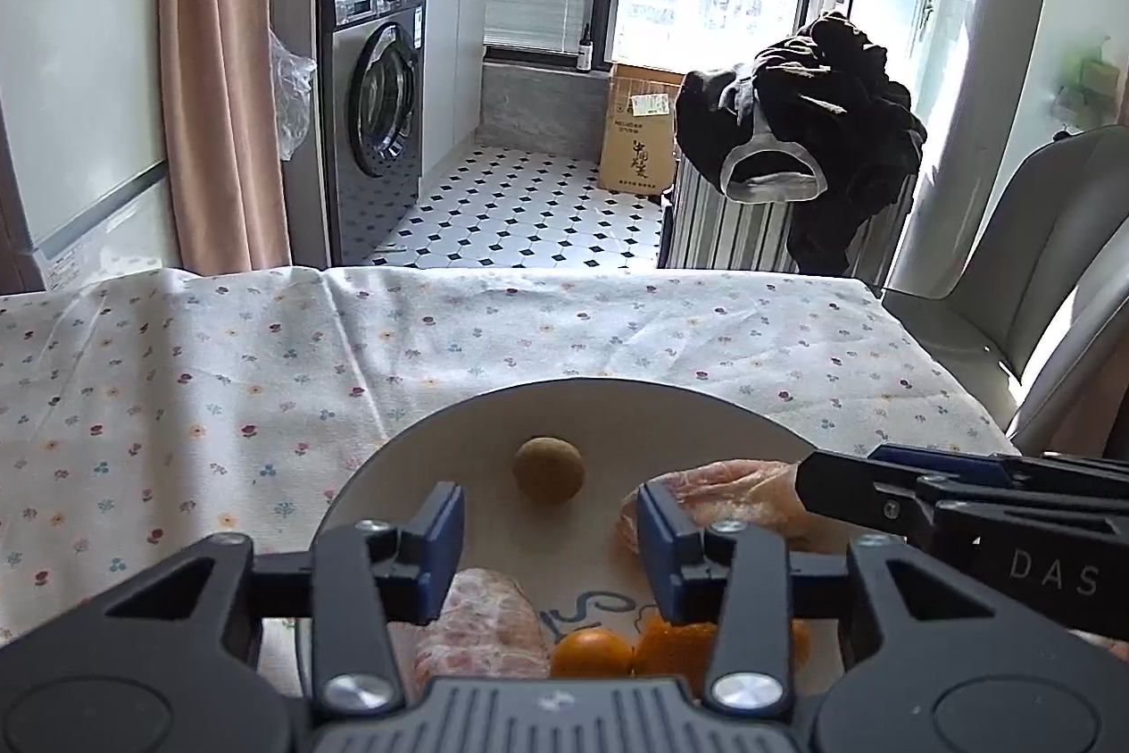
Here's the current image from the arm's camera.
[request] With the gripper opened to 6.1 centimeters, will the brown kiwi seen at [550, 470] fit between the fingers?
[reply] Yes
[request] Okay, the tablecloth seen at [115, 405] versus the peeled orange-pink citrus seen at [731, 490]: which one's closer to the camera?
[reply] The peeled orange-pink citrus is closer to the camera.
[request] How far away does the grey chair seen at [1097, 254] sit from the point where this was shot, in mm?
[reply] 741 millimeters from the camera.
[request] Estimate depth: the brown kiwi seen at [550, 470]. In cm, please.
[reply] 23.3 centimeters, roughly.
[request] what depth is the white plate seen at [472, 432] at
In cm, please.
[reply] It's roughly 24.7 centimeters from the lens.
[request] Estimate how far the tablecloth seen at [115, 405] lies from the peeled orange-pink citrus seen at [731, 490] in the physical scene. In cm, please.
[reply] Approximately 28.8 centimeters.
